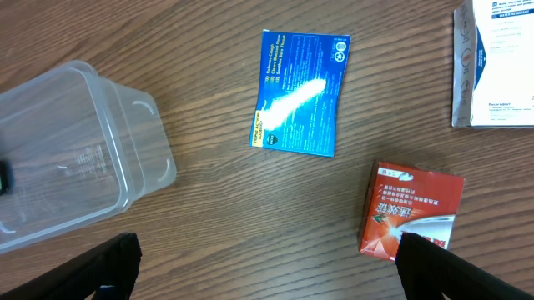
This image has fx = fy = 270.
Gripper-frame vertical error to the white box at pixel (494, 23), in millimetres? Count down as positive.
-73
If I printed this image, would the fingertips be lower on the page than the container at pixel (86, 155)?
yes
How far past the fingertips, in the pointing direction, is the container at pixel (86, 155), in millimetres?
233
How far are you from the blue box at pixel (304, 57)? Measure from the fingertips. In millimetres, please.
198
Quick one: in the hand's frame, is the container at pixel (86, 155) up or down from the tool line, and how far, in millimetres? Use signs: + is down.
78
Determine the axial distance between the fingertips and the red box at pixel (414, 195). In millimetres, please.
124
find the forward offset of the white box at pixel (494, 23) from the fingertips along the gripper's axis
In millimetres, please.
164
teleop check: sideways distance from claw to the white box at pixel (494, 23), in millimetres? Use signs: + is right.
181
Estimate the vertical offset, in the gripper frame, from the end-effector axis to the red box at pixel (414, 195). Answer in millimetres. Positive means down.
62
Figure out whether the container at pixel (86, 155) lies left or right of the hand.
left
